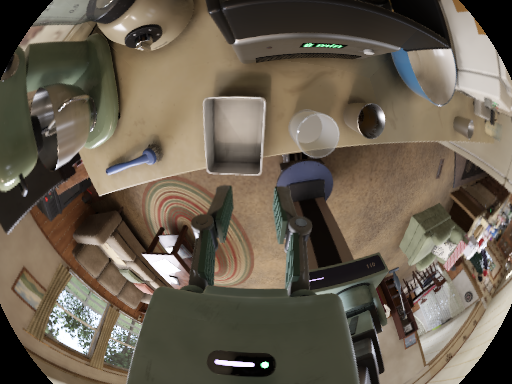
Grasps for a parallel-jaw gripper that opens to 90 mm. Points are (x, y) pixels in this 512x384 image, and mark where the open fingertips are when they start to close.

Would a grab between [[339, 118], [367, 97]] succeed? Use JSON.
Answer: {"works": false, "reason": "blocked"}

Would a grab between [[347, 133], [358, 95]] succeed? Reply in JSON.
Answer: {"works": true}

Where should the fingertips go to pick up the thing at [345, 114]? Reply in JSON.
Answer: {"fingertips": [[347, 134], [358, 95]]}

